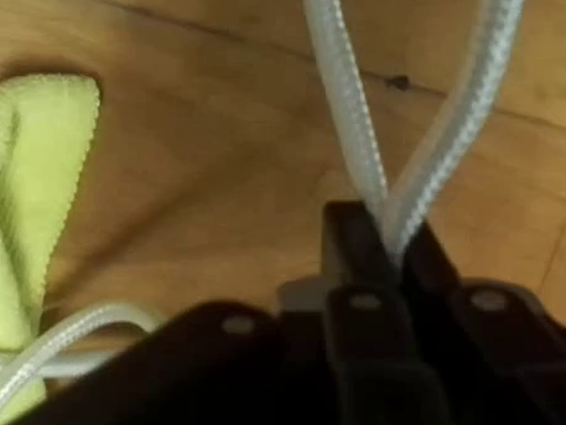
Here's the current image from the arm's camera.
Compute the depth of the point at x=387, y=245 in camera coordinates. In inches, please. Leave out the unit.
6.0
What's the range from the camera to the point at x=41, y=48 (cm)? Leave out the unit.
23.8
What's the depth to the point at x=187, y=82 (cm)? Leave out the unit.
25.0
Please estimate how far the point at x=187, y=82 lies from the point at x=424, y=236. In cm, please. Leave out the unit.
11.4
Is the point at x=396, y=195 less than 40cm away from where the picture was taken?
yes
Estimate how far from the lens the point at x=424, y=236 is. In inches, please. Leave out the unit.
6.1
